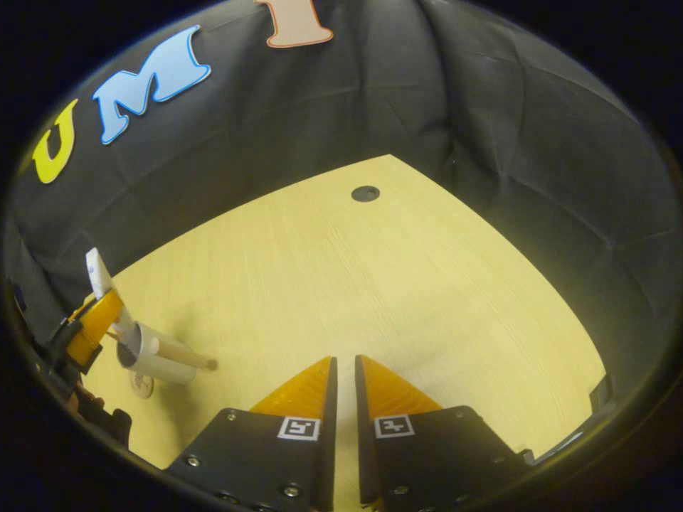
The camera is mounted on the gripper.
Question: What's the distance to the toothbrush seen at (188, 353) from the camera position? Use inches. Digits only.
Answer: 8.3

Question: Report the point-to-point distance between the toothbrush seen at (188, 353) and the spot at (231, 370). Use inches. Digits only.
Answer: 2.5

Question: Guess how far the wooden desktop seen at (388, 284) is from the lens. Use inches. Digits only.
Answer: 11.5

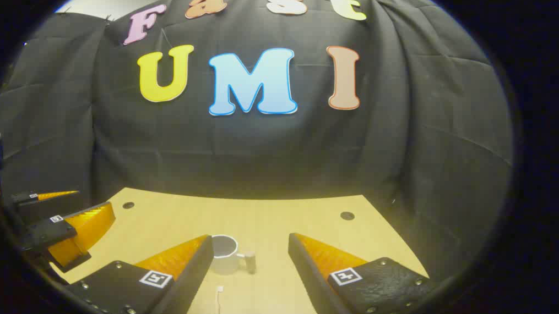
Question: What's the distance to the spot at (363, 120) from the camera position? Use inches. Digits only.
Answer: 26.7

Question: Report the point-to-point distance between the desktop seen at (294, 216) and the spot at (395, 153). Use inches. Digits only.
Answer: 21.9

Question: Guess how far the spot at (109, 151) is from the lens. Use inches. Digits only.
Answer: 27.1

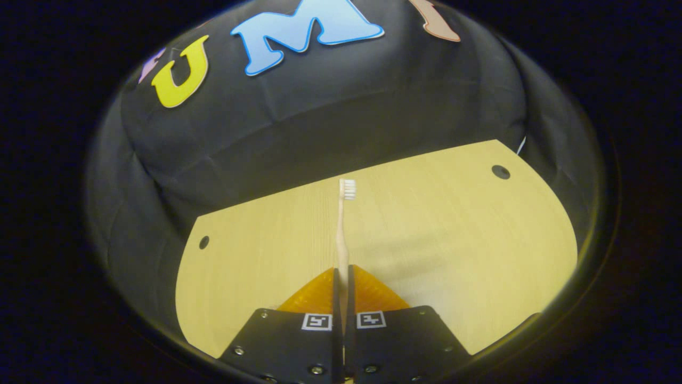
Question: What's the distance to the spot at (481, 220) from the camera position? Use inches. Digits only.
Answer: 9.3

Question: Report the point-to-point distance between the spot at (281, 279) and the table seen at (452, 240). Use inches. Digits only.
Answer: 11.7

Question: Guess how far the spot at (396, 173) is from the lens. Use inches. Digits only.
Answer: 15.6

